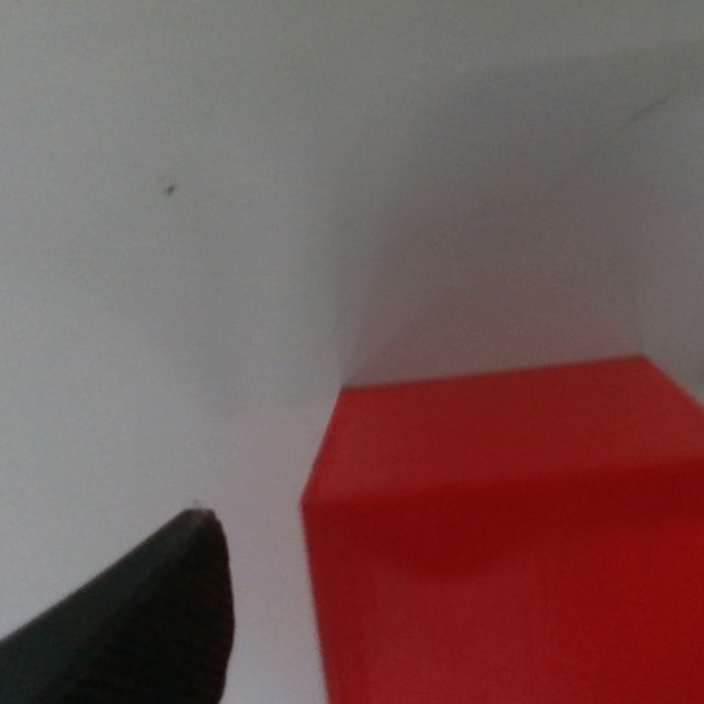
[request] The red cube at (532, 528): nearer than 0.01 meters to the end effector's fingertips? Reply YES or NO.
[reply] NO
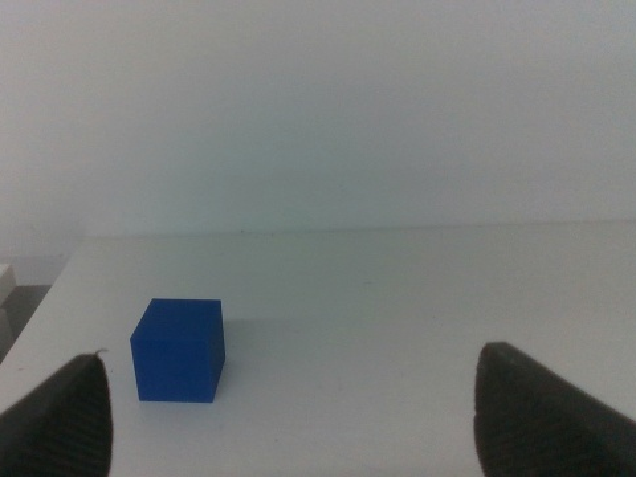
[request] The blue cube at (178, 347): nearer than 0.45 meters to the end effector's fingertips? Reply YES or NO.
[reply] YES
